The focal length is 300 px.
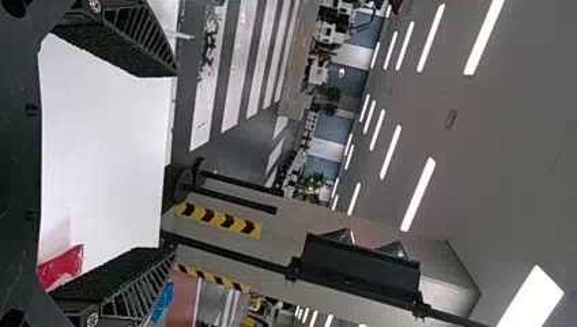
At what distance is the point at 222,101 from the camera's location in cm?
311.8

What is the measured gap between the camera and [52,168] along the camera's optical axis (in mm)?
406

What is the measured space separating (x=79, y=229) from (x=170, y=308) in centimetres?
317.0

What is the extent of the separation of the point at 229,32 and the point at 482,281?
3136 mm

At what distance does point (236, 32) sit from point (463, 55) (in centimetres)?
313.4

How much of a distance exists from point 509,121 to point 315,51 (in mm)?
7410

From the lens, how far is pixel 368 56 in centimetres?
1464.3

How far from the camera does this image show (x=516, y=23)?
2.96 m

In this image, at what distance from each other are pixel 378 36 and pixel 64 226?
15.92 metres

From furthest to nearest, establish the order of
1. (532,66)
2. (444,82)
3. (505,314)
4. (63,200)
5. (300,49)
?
(300,49), (444,82), (532,66), (505,314), (63,200)

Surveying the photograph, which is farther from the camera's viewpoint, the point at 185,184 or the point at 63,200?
the point at 185,184

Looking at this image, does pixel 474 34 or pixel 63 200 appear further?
pixel 474 34

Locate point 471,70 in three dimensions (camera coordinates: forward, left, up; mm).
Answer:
(3624, -2265, 1140)

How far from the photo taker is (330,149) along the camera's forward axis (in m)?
16.07

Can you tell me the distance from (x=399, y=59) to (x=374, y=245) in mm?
7026

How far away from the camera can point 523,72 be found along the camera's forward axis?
8.640 feet

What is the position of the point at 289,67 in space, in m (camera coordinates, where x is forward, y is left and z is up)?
(6.527, -0.012, 2.095)

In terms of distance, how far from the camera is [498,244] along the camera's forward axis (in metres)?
2.36

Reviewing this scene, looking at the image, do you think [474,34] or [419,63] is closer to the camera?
[474,34]

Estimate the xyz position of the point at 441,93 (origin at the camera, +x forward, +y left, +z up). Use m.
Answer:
(4.469, -2.329, 1.048)

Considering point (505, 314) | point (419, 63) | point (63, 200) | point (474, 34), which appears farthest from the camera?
point (419, 63)

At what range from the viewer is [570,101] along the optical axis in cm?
202.9

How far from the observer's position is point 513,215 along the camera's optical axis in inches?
89.53
